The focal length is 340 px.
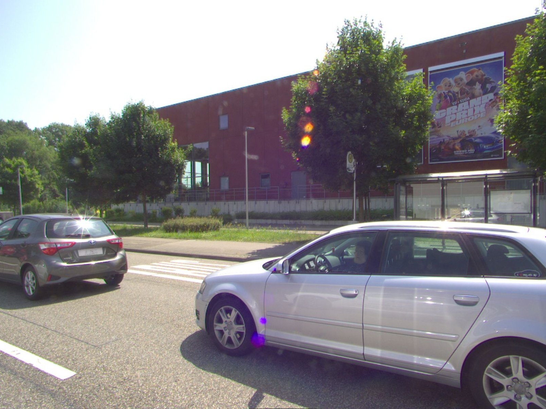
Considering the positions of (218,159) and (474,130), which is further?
(218,159)

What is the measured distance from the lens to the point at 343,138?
38.2 feet

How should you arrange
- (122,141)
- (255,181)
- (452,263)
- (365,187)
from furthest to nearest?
(255,181), (122,141), (365,187), (452,263)

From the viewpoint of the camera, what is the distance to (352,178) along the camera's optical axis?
12.7 metres

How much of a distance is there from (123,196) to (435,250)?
2190 cm

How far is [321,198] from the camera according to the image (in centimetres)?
2739

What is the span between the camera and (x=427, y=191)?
22.9 m

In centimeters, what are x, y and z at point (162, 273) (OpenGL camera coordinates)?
(-283, -170, -869)

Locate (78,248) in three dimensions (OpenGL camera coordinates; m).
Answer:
(-3.58, -0.79, -6.28)

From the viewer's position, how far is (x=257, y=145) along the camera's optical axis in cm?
3083

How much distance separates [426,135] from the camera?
1247 cm

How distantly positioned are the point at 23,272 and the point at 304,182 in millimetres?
23411

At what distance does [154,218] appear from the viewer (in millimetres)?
32239

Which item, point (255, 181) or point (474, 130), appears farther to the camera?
point (255, 181)

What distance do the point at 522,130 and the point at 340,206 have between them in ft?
49.4

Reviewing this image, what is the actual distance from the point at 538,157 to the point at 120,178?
67.4 ft

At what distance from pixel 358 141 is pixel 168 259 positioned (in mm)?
7740

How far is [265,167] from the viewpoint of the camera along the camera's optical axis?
3042cm

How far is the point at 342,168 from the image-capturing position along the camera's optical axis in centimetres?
1314

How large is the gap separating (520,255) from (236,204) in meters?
28.1

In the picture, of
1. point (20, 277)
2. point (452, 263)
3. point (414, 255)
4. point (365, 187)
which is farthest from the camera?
point (365, 187)

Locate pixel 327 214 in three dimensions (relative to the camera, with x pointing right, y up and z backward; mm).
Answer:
(3903, -716, -23962)

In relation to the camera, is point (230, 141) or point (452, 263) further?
point (230, 141)
